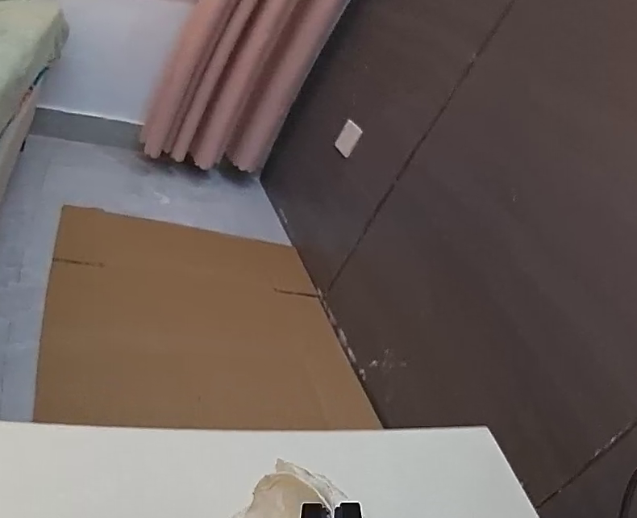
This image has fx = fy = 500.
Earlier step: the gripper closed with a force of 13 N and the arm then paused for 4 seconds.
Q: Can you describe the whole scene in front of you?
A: I'm looking over the edge of a white tabletop, with a crumpled, cream-coloured object near my gripper tips. Beyond it, a flat sheet of brown cardboard lies on a grey floor beside a dark brown panelled surface. Pink curtains hang at the back, and part of what looks like a bed is visible at the upper left.
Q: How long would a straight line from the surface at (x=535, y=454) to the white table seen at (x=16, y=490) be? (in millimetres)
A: Roughly 718 millimetres.
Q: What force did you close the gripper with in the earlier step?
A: I closed the gripper with a force of 13 N.
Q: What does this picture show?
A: It shows a room seen from above a white tabletop, with cardboard on the floor, a dark panelled surface on the right and pink curtains at the back.
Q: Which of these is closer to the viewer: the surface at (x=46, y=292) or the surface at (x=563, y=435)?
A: The surface at (x=563, y=435).
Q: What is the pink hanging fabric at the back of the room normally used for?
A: Covering a window and blocking light.
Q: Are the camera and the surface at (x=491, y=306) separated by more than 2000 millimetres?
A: No.
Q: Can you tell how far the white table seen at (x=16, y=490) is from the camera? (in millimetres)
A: Roughly 177 millimetres.
